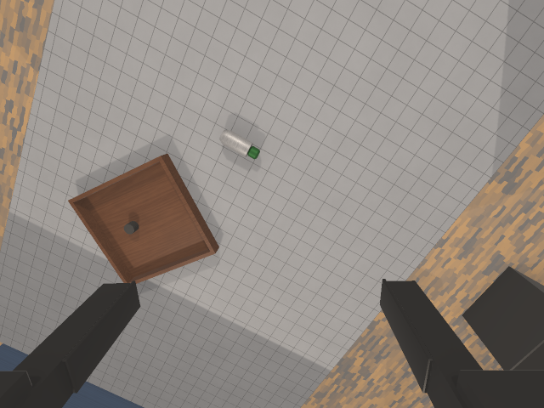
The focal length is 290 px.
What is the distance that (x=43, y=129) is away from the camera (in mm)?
423

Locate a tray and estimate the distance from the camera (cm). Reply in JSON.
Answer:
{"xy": [155, 218], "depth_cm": 44.6}

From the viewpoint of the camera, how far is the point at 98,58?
0.384 meters

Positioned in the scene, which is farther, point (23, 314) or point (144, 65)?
point (23, 314)

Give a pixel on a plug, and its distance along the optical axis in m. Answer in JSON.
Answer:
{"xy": [239, 144], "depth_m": 0.377}

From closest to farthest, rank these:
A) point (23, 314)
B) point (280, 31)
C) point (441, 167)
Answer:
point (280, 31) < point (441, 167) < point (23, 314)

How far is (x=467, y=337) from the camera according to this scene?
1489mm

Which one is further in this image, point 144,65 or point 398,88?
point 144,65

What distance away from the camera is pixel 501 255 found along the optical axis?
132.8 cm

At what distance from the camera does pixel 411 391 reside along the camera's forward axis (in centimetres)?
164.1

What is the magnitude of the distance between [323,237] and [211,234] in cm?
17.2

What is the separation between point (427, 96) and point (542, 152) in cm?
124.9

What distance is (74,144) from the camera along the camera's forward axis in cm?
42.5

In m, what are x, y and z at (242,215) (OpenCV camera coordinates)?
(-0.043, 0.017, 0.432)

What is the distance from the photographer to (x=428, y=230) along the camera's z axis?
40.8 cm

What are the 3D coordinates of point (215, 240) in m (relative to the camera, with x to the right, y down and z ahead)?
(-0.087, 0.056, 0.450)

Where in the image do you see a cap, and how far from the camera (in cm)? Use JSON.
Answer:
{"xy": [131, 227], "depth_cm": 44.0}

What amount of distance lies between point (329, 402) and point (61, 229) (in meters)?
1.853

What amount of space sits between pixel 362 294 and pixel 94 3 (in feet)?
1.786

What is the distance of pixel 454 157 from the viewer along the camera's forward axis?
14.67 inches
